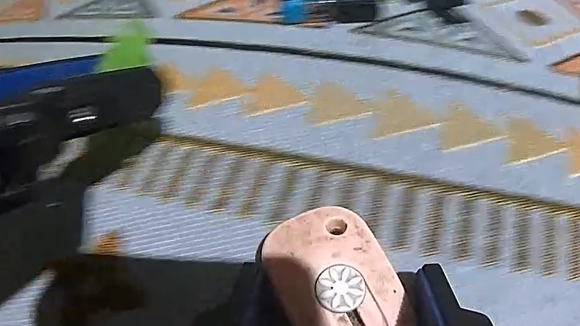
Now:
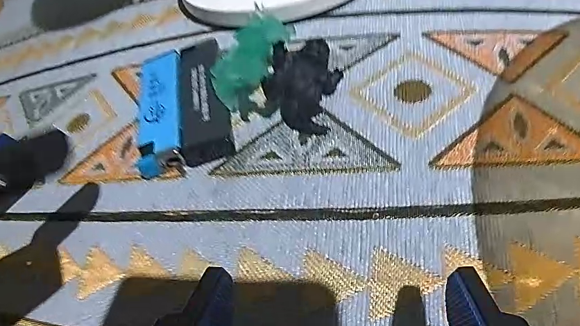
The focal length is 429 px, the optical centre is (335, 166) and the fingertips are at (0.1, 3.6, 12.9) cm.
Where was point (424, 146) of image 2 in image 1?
[544, 54]
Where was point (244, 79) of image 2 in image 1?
out of view
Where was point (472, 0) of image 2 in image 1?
out of view
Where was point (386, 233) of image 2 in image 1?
[518, 103]
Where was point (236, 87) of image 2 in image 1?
out of view
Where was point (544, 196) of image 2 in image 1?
out of view
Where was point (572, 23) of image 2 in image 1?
out of view
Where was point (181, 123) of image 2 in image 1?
out of view
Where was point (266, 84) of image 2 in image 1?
out of view
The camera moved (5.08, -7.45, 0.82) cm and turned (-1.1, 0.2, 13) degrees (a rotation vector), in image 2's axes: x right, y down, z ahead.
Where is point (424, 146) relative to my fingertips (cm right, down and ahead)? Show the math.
Same point in image 1: (544, 54)
Lens distortion: too large to triangulate
Depth by eye ≈ 18.6 cm
Right of the camera = (x - centre x) * depth / focal length = (424 - 335) * 18.6 / 429 = 3.9 cm
Down from the camera = (y - centre y) * depth / focal length = (146 - 166) * 18.6 / 429 = -0.9 cm
From the fingertips = (right, down, depth) - fingertips = (3.9, -0.9, 18.6) - (0.1, 3.6, 12.9) = (3.8, -4.5, 5.7) cm
If I closed now, would that point be between the fingertips? no
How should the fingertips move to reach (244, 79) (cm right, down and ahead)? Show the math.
Same point in image 1: out of view, so can't triangulate
Depth by eye ≈ 19.0 cm
Right of the camera ≈ -4.2 cm
Down from the camera ≈ -4.0 cm
From the fingertips = (right, down, depth) - fingertips = (-4.2, -4.0, 19.0) - (0.1, 3.6, 12.9) = (-4.3, -7.6, 6.1) cm
If I closed now, would that point be between the fingertips? no
